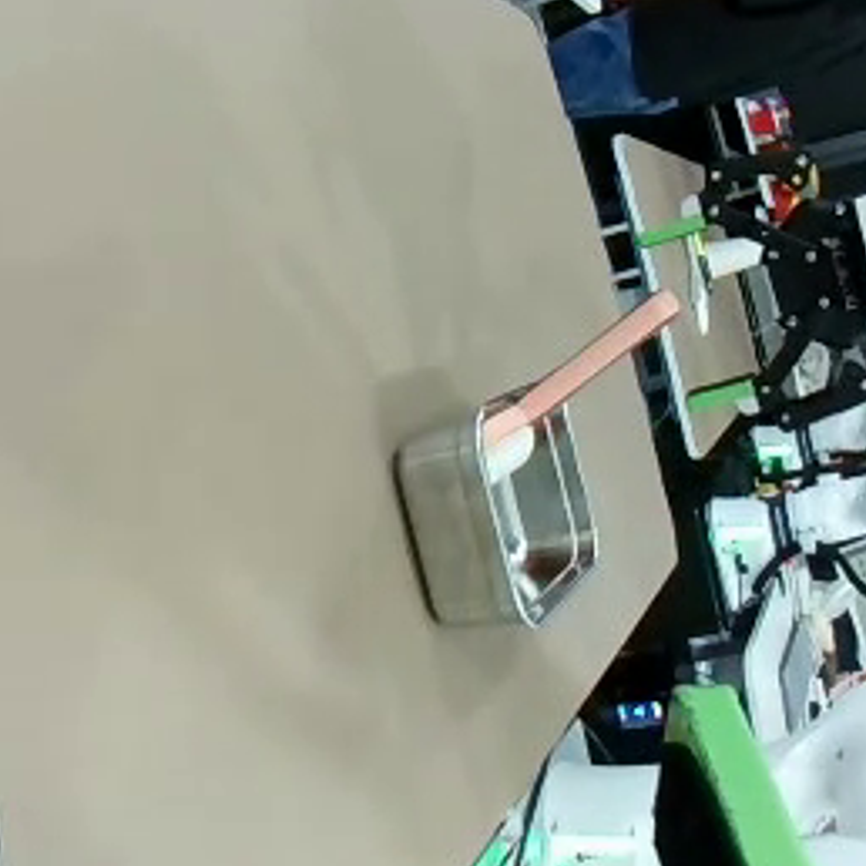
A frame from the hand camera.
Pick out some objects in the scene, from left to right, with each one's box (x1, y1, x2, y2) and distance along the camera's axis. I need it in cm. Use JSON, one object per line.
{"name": "metal container", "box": [396, 399, 597, 628], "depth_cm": 63.1}
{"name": "pink spatula", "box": [483, 289, 681, 477], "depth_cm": 66.0}

